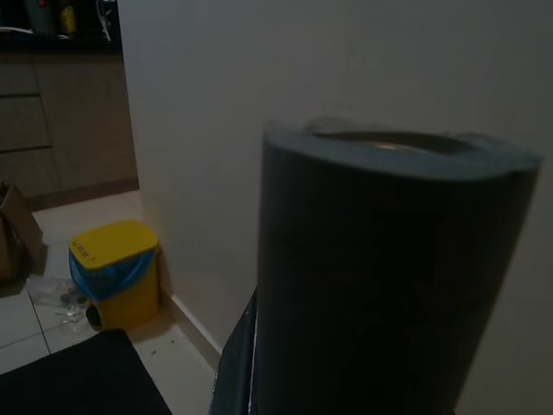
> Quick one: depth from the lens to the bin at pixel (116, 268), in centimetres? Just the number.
104.1
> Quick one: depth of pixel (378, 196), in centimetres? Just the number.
7.1
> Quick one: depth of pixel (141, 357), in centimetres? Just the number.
106.5
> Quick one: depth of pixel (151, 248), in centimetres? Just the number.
110.2
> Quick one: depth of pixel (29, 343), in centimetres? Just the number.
108.6
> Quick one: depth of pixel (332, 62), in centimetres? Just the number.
49.2
